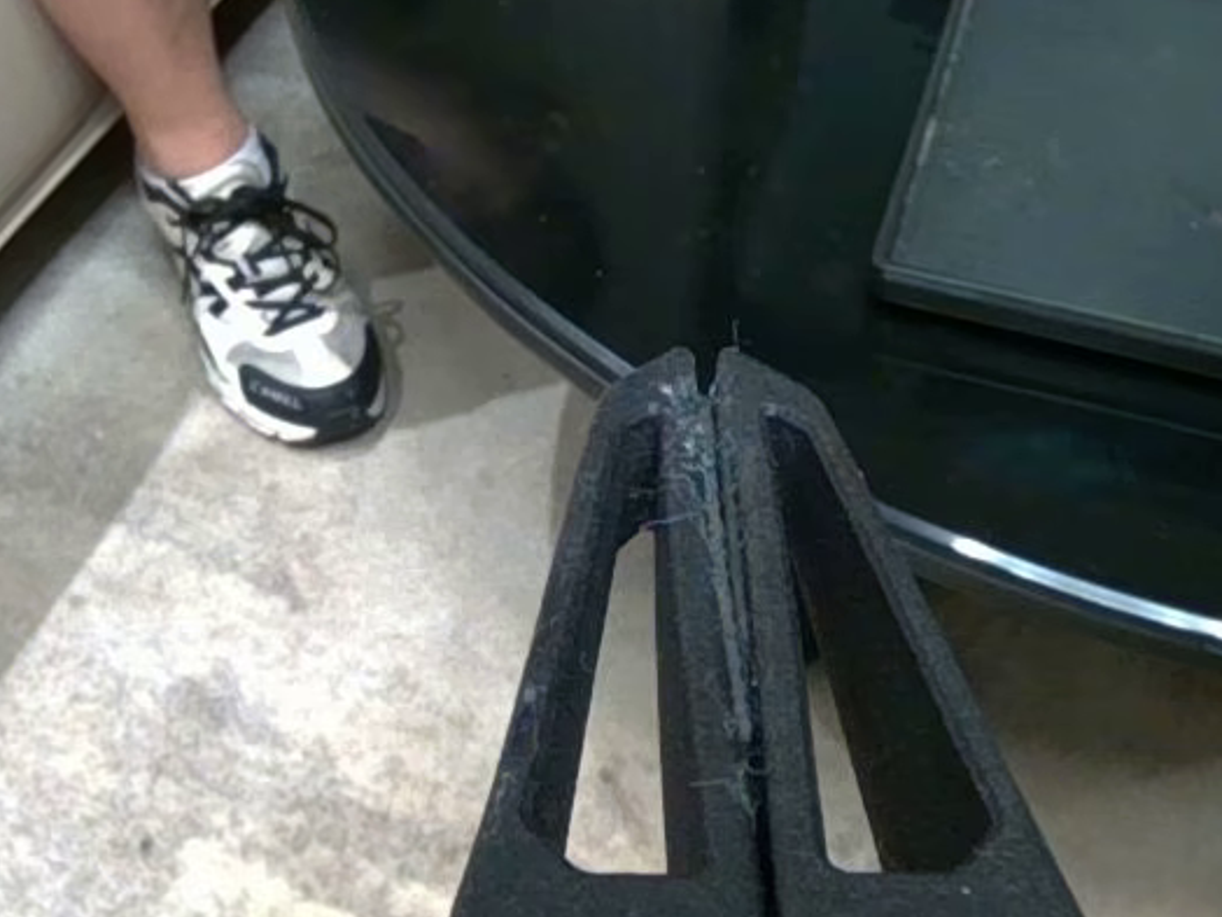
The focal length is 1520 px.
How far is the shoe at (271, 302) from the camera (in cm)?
100.8
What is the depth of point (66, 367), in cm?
111.2
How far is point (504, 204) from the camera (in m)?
0.544
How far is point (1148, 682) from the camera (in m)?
0.918
